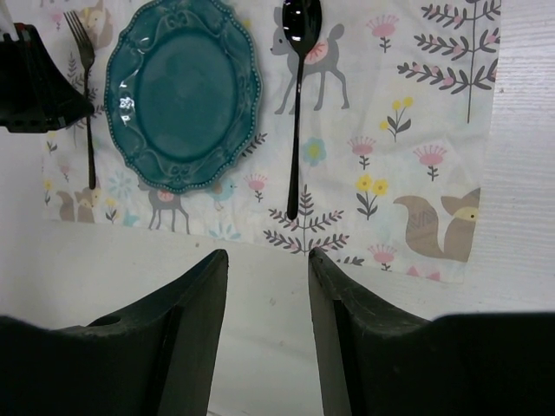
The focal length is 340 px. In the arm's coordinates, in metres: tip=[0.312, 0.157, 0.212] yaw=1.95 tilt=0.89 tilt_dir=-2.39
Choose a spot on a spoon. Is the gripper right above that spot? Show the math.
Spoon: pixel (301, 16)
Spot straight below the gripper: (356, 219)
Gap right in the image ≈ -0.041 m
Gap up in the image ≈ 0.178 m
Image right, in the arm's axes = (cos(yaw), sin(yaw)) = (cos(1.95), sin(1.95)) = (-0.370, 0.929)
Image up, in the arm's axes = (-sin(yaw), cos(yaw)) = (-0.929, -0.370)
Move = gap right × image right + gap up × image up = -0.041 × (-0.370, 0.929) + 0.178 × (-0.929, -0.370) = (-0.150, -0.104) m
Target = tip + move = (0.312, 0.157) + (-0.150, -0.104) = (0.162, 0.053) m
Length of the move = √((-0.150)² + (-0.104)²) = 0.183 m
Lined up (within 0.02 m)? 0.183 ≥ 0.02, so no
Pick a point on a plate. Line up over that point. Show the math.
Plate: pixel (184, 84)
Spot straight below the gripper: (356, 219)
Gap right in the image ≈ -0.181 m
Gap up in the image ≈ 0.143 m
Image right, in the arm's axes = (cos(yaw), sin(yaw)) = (cos(1.95), sin(1.95)) = (-0.370, 0.929)
Image up, in the arm's axes = (-sin(yaw), cos(yaw)) = (-0.929, -0.370)
Move = gap right × image right + gap up × image up = -0.181 × (-0.370, 0.929) + 0.143 × (-0.929, -0.370) = (-0.066, -0.221) m
Target = tip + move = (0.312, 0.157) + (-0.066, -0.221) = (0.246, -0.064) m
Length of the move = √((-0.066)² + (-0.221)²) = 0.231 m
Lined up already (within 0.02 m)? 0.231 ≥ 0.02, so no
